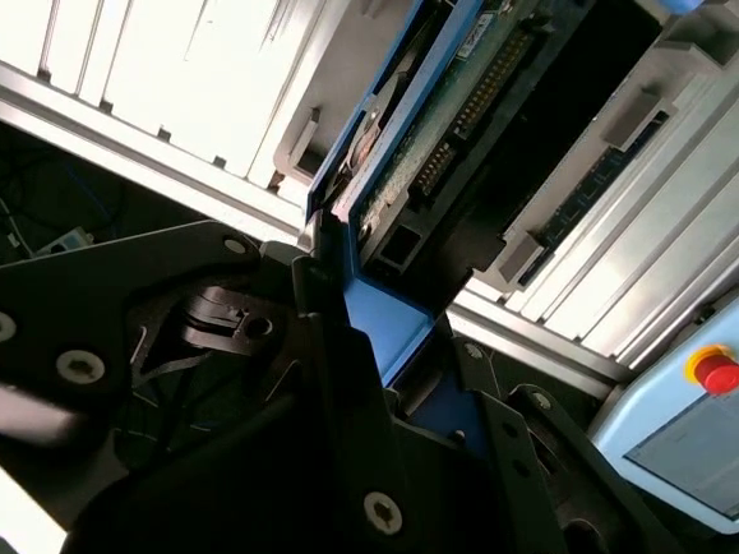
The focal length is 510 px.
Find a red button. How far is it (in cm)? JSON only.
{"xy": [717, 373], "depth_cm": 37.1}
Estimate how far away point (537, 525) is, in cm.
7.7
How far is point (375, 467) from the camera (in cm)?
7.1
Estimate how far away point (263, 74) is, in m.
0.319
